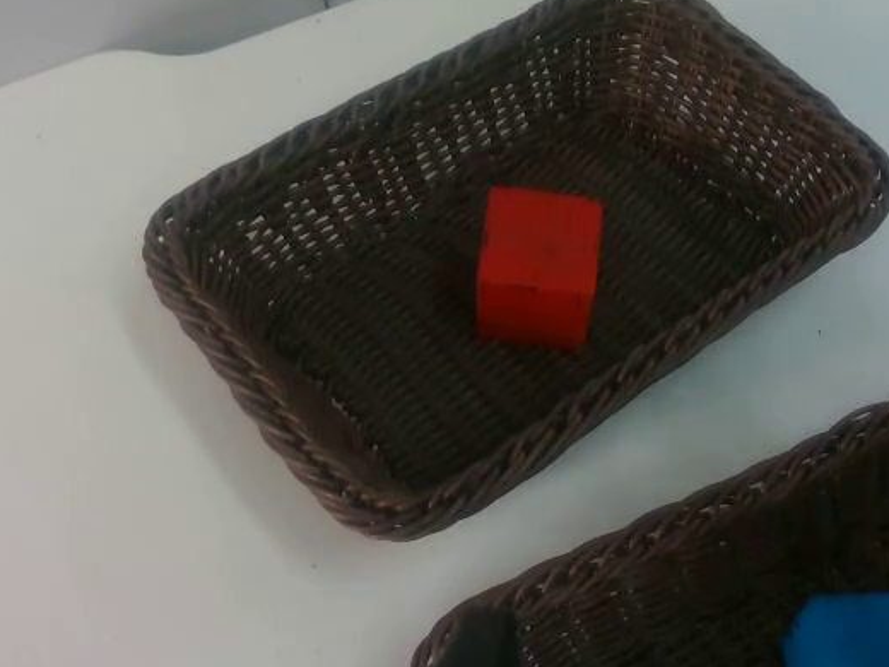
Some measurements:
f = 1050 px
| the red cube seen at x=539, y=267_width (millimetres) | 50 |
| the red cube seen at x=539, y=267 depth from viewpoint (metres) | 0.434 |
